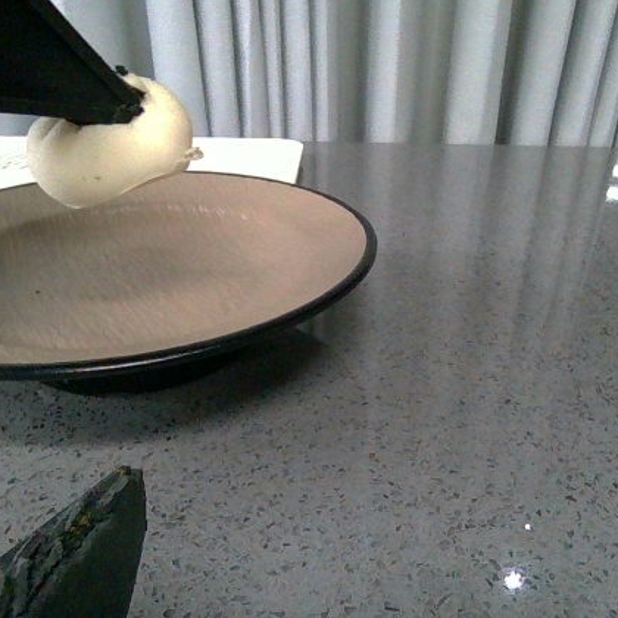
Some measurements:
The straight-line distance between the gripper tips and the plate @ (3, 284) is 242 millimeters.
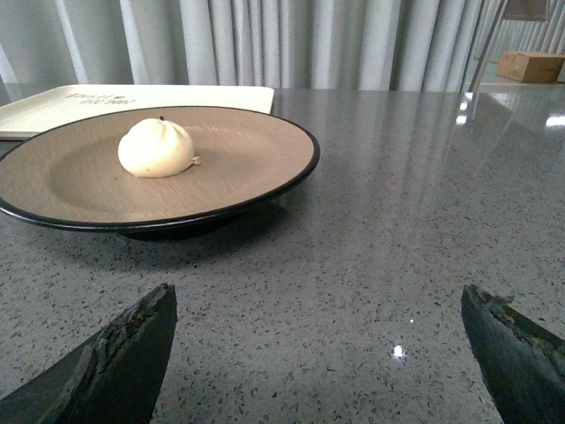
The straight-line distance between the gripper tips and the plate @ (64, 180) is 234 millimeters.
